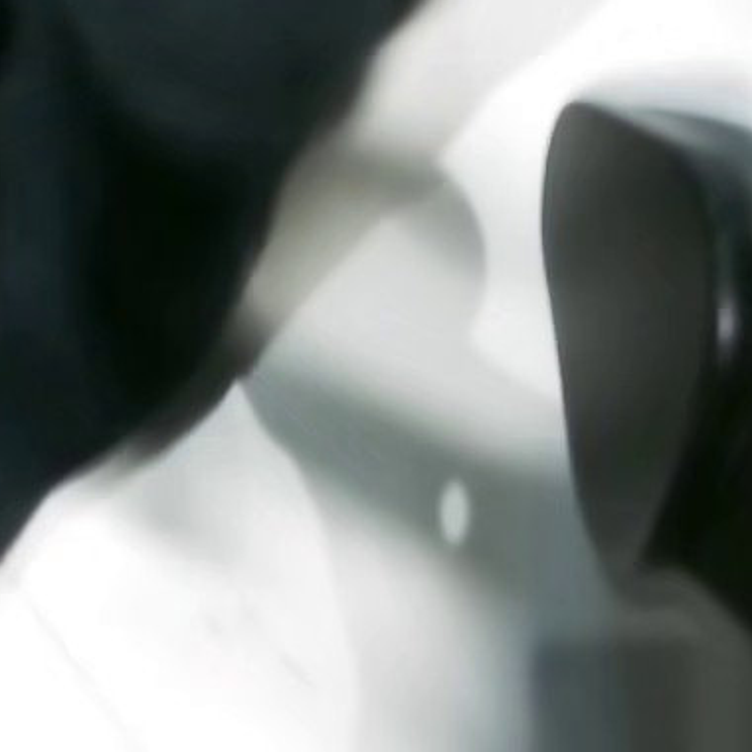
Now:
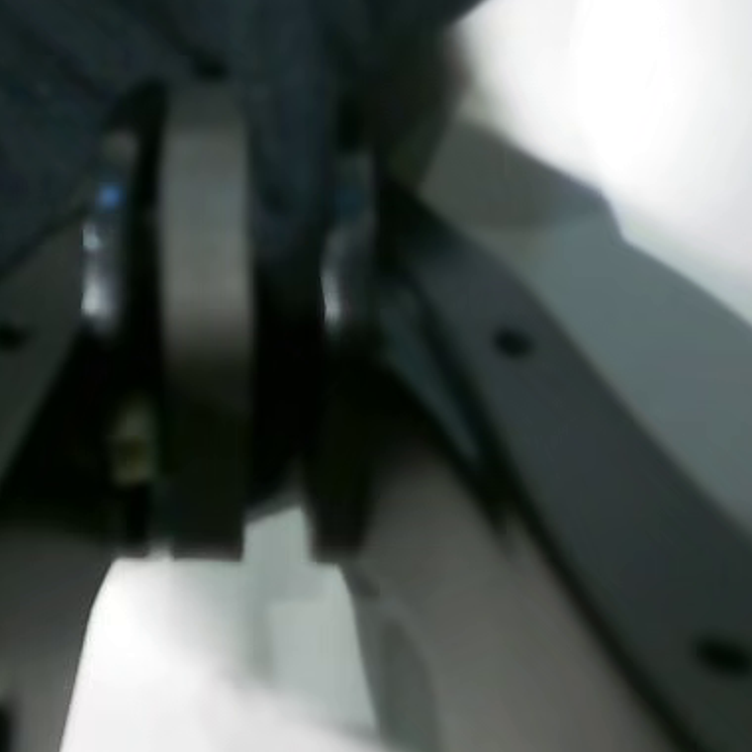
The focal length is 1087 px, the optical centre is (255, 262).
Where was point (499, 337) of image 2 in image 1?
on the gripper
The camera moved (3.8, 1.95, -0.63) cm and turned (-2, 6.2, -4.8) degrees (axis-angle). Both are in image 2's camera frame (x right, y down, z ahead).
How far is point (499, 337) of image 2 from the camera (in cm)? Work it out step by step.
Same point in image 1: it moves with the camera, so can't triangulate
Depth ≈ 8.5 cm
